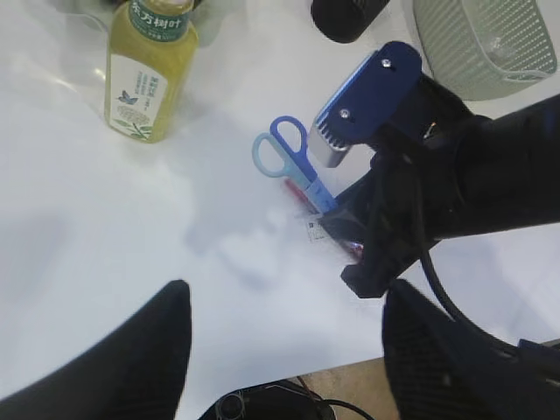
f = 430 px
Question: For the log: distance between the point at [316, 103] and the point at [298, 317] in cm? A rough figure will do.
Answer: About 26 cm

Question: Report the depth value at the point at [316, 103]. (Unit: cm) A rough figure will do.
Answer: About 53 cm

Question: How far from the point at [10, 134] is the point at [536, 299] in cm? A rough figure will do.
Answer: About 63 cm

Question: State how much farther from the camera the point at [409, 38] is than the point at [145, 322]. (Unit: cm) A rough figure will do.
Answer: About 54 cm

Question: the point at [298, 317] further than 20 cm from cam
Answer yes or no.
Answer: Yes

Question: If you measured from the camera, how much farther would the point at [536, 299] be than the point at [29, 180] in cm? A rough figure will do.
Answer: About 19 cm

